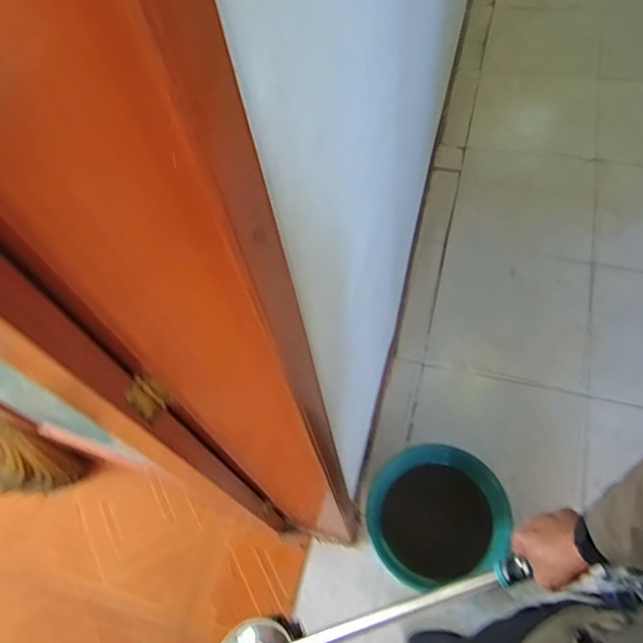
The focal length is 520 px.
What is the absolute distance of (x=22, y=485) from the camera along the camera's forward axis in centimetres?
156.8

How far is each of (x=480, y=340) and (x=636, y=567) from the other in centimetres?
124.0

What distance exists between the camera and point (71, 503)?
154.0 cm

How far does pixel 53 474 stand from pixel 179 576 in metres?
0.49

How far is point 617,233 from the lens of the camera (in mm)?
1833

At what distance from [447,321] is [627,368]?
582mm

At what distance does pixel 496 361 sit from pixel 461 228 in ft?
1.70

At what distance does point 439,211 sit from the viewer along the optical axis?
1940 mm

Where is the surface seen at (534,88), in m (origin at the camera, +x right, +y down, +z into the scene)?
(0.850, -0.932, 2.087)

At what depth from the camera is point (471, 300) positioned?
1775 millimetres

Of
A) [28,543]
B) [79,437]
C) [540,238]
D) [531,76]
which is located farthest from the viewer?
[531,76]

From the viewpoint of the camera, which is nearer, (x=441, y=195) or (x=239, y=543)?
(x=239, y=543)

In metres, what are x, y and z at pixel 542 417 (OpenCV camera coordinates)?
(0.665, 0.288, 1.574)

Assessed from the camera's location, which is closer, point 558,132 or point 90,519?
point 90,519

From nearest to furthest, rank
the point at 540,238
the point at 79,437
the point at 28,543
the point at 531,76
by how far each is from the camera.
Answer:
the point at 79,437 < the point at 28,543 < the point at 540,238 < the point at 531,76

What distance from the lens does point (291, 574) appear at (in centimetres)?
141.2

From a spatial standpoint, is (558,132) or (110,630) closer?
(110,630)

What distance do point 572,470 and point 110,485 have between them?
4.405 ft

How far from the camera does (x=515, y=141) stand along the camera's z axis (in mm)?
2054

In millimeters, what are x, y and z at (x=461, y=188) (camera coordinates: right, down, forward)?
(527, -502, 1975)

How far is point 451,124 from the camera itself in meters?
2.05

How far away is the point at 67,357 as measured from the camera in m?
0.48

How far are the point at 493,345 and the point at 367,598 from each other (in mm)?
857
